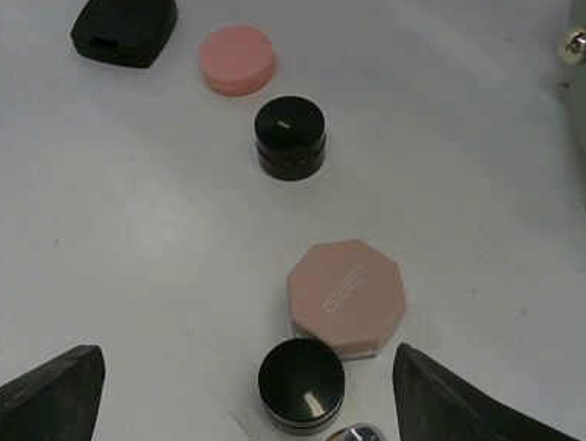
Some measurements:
the pink round compact located at [236, 58] depth estimate: 42.7 cm
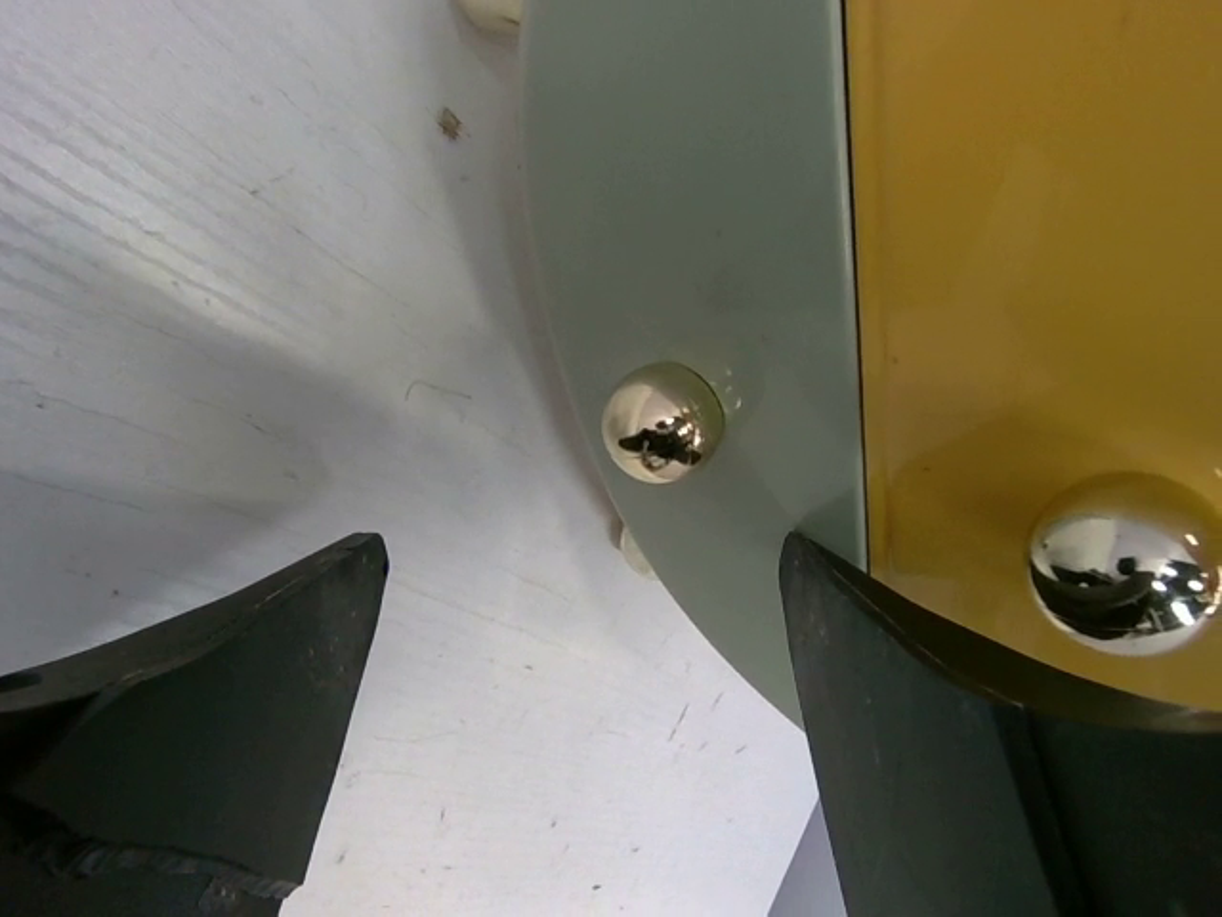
the small shiny round knob located at [663, 419] depth estimate: 13.3 cm
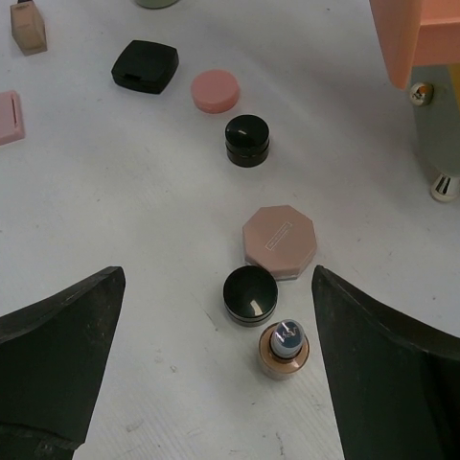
the pink round compact depth estimate: 43.2 cm
